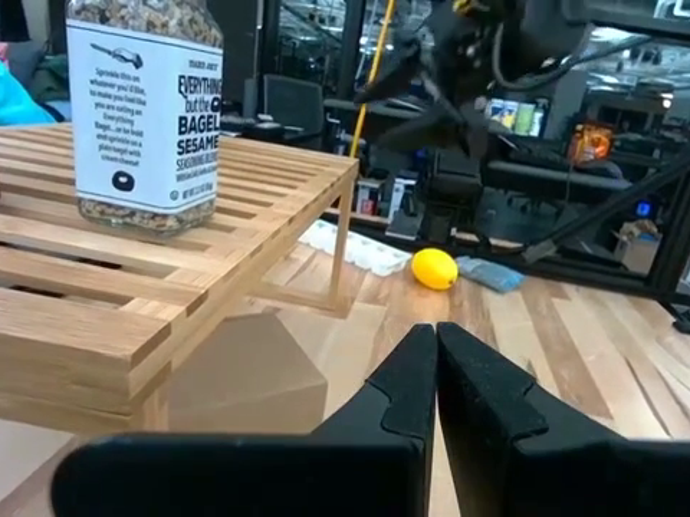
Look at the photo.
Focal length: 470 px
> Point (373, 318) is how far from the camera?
52.3 cm.
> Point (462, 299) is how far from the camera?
60.2 cm.
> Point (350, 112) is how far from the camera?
124.6 cm.
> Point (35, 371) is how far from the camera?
12.0 cm.
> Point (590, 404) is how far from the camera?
41.2 cm.
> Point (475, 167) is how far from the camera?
69.8 cm.
